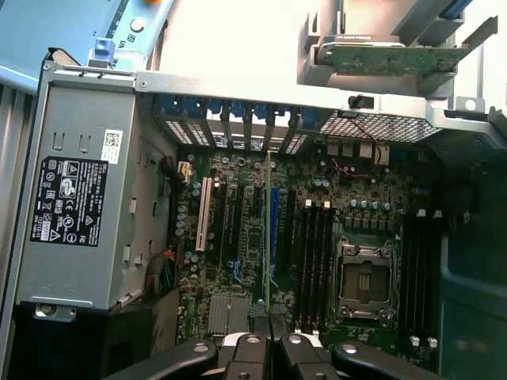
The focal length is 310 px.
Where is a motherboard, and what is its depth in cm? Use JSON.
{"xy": [302, 239], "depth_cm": 37.5}
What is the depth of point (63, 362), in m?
0.219
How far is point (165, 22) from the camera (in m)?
0.414
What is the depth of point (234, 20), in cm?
42.1
